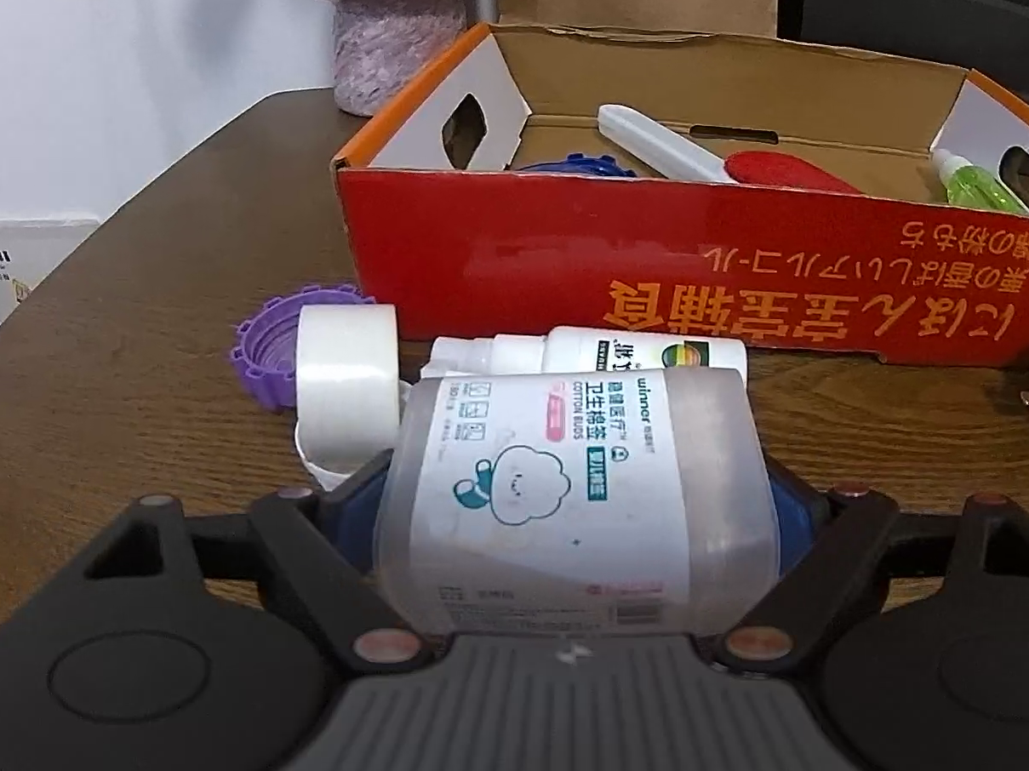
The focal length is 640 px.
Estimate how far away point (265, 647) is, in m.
0.054
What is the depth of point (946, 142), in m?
0.375
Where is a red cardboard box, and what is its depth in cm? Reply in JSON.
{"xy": [477, 248], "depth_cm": 20.3}
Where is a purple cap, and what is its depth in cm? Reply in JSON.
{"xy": [265, 352], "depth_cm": 20.1}
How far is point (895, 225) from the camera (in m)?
0.183
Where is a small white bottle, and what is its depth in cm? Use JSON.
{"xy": [572, 348], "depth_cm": 19.0}
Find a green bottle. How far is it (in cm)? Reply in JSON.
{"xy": [969, 187], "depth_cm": 29.9}
